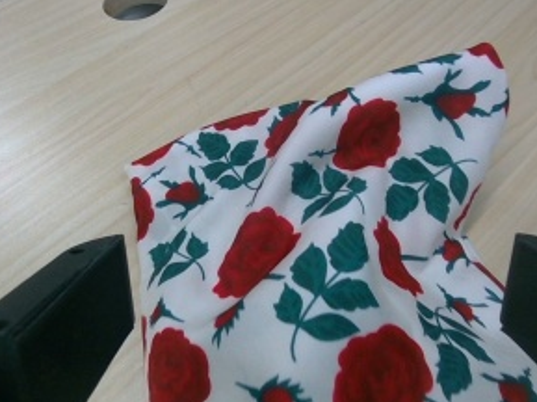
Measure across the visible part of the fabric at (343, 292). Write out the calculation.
Actual span ~ 14.9 cm
Edge pixels: (145, 344), (478, 258)
Span in the image = sqrt((478 - 145)**2 + (344 - 258)**2) = 344 px
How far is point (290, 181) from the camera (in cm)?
15.9
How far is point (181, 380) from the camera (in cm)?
12.9
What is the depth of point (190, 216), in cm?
18.5
